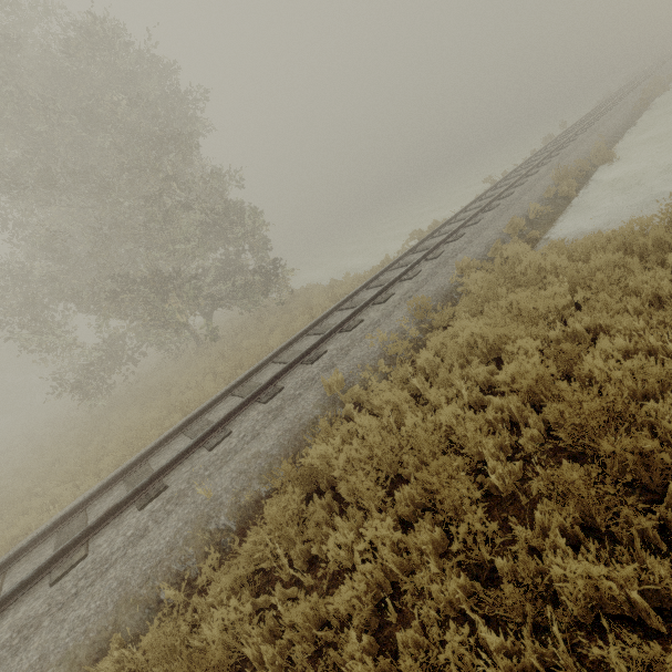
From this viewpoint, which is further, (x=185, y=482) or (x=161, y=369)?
(x=161, y=369)

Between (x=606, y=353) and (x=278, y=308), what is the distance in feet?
53.9

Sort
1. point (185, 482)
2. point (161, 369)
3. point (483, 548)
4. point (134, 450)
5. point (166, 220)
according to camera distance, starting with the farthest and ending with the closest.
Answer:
point (161, 369)
point (166, 220)
point (134, 450)
point (185, 482)
point (483, 548)

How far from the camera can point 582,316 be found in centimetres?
544

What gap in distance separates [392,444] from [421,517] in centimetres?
95

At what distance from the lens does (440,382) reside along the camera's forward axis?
5884 millimetres

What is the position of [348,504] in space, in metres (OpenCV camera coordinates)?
(0.17, 2.29, 4.79)

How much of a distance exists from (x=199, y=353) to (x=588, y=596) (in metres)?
16.4

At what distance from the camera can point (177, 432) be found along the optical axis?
8247mm

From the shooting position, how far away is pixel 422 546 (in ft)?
11.5

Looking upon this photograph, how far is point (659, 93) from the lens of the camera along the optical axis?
2085cm

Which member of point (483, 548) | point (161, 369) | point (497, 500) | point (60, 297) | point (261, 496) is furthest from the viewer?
point (161, 369)

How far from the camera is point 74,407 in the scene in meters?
22.7

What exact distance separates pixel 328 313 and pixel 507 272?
16.9ft

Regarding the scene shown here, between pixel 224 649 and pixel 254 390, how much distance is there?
15.3ft

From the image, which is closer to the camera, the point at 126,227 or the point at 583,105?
the point at 126,227

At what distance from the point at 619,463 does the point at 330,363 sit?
17.7ft

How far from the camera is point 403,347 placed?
697 cm

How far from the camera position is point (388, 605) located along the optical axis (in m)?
3.39

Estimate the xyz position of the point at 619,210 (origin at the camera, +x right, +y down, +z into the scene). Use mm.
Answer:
(7518, -3312, 9335)

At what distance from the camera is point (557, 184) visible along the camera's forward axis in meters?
13.2

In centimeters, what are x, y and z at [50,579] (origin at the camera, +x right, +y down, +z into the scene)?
(-431, 368, 538)

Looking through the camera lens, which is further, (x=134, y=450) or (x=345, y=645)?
(x=134, y=450)
